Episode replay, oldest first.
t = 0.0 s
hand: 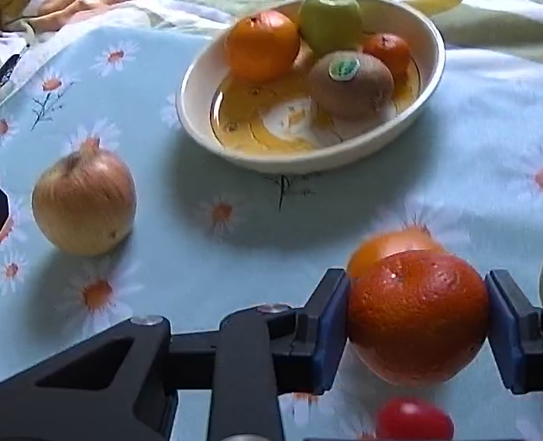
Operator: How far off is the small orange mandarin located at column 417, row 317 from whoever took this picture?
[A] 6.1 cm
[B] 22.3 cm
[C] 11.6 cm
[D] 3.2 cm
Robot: [C] 11.6 cm
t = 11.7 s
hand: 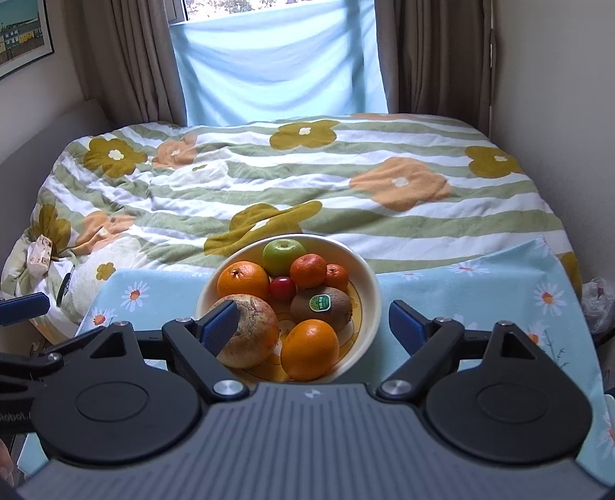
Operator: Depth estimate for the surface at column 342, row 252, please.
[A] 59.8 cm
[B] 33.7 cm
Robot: [B] 33.7 cm
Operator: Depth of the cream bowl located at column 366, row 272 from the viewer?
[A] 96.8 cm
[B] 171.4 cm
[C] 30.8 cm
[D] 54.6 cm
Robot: [C] 30.8 cm
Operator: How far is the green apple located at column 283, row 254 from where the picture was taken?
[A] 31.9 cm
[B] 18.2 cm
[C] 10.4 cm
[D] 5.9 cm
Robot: [A] 31.9 cm
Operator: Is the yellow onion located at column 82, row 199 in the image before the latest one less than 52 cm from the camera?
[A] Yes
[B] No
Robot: [A] Yes
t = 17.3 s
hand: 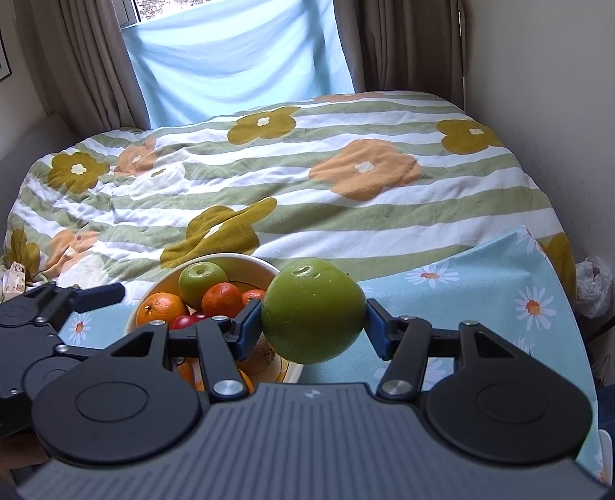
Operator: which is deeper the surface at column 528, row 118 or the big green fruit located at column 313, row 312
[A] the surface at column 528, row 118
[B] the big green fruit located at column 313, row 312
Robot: [A] the surface at column 528, row 118
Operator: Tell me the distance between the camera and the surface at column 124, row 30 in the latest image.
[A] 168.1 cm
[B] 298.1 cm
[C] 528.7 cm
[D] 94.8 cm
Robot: [D] 94.8 cm
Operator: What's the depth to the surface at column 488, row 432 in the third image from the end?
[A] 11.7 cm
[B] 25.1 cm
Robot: [B] 25.1 cm
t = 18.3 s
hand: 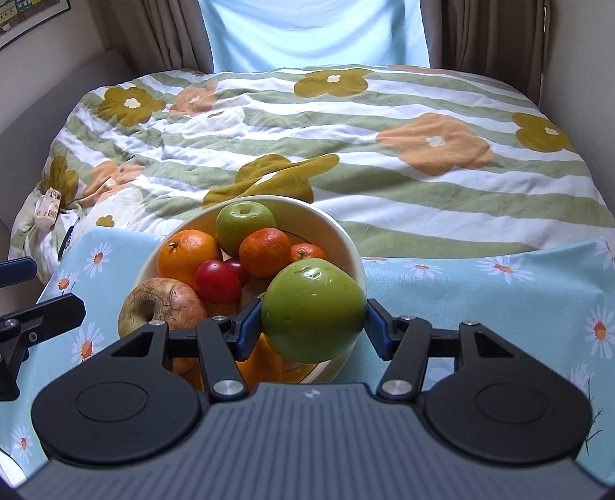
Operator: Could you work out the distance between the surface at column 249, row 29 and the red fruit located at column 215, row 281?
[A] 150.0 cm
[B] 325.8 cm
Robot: [A] 150.0 cm
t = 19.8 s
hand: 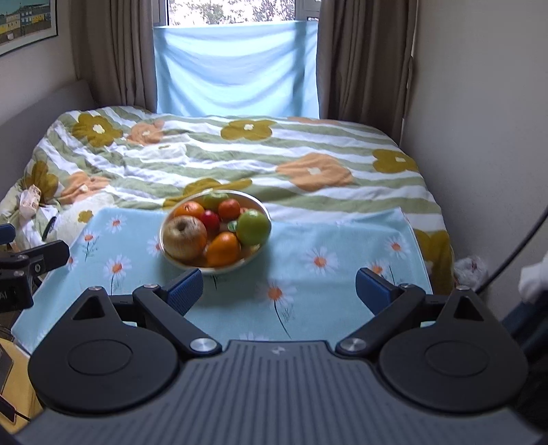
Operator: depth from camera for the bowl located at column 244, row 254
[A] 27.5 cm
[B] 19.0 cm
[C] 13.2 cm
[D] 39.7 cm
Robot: [D] 39.7 cm
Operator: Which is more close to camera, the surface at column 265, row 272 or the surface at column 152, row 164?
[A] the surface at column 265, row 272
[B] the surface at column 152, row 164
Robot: [A] the surface at column 265, row 272
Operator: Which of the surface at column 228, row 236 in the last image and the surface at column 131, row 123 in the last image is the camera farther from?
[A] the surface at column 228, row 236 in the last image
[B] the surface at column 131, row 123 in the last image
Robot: [B] the surface at column 131, row 123 in the last image
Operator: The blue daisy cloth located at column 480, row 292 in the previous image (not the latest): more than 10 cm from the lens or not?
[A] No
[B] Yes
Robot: [B] Yes
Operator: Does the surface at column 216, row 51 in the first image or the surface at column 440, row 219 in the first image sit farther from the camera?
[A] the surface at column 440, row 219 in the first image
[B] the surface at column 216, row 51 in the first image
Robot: [B] the surface at column 216, row 51 in the first image
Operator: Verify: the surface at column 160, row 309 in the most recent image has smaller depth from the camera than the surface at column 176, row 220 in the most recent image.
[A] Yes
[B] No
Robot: [A] Yes
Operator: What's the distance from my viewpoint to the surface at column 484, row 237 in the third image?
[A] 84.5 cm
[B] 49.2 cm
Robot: [B] 49.2 cm
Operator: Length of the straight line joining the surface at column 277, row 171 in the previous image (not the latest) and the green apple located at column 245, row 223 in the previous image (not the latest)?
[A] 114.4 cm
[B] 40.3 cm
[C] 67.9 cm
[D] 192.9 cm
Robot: [B] 40.3 cm
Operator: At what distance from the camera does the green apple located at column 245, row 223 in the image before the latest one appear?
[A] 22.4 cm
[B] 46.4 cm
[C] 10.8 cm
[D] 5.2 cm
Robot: [A] 22.4 cm
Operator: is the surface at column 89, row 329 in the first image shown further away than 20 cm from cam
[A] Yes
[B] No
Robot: [A] Yes
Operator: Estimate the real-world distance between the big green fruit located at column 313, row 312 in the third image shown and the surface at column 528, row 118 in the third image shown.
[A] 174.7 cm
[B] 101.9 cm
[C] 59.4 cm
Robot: [B] 101.9 cm
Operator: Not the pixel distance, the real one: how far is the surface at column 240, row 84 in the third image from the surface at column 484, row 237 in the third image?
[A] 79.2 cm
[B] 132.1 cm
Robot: [B] 132.1 cm
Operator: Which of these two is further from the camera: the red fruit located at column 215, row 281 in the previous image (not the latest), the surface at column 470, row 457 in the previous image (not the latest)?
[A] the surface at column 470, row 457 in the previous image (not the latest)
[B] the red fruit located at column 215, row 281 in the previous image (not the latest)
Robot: [B] the red fruit located at column 215, row 281 in the previous image (not the latest)
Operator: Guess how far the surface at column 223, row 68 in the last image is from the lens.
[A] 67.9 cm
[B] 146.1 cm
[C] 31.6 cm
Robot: [B] 146.1 cm
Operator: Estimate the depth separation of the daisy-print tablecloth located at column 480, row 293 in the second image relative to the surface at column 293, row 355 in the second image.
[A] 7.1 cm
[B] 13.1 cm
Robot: [A] 7.1 cm
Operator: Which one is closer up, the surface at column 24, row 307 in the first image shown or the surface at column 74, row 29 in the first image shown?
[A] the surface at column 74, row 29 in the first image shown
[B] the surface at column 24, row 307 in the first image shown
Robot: [B] the surface at column 24, row 307 in the first image shown
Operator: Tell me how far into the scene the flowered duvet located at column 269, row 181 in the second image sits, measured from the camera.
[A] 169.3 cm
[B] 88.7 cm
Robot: [B] 88.7 cm
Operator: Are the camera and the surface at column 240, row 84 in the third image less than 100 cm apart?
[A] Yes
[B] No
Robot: [B] No
